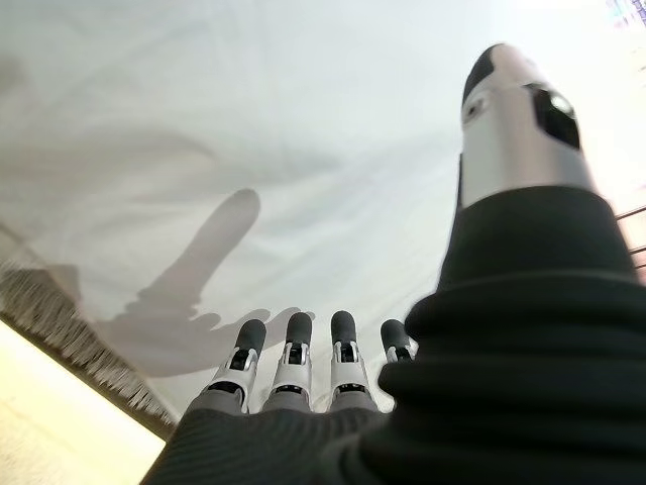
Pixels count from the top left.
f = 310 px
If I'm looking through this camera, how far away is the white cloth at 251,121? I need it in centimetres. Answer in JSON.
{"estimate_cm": 16.7}

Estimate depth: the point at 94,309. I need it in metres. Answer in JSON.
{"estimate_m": 0.212}

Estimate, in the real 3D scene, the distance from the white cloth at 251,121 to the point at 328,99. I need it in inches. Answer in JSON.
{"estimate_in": 1.8}

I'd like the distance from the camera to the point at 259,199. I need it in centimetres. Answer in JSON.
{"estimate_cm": 18.0}

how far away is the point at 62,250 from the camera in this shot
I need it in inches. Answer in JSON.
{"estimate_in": 7.6}

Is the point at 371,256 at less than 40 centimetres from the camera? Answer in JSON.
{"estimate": true}

